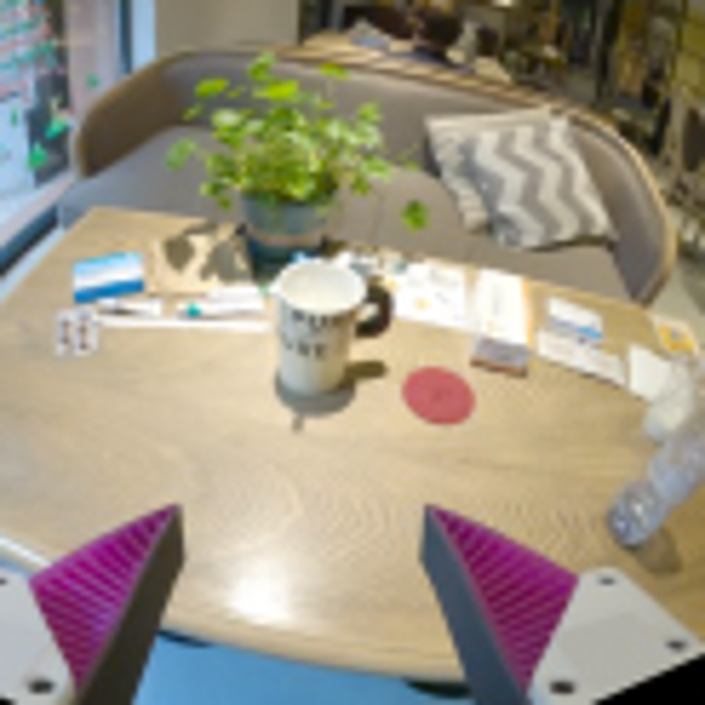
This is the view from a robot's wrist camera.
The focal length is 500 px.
From the lens, pixel [404, 180] is about 1.53 m away.
Pixel [662, 37] lies at roughly 4.35 m from the camera.
The distance from the camera to pixel [650, 484] is 0.43 m.
From the look of it, pixel [421, 639] is 0.39 m from the camera.
The segment joining pixel [553, 621] and pixel [662, 37] has a length of 7.01 m.
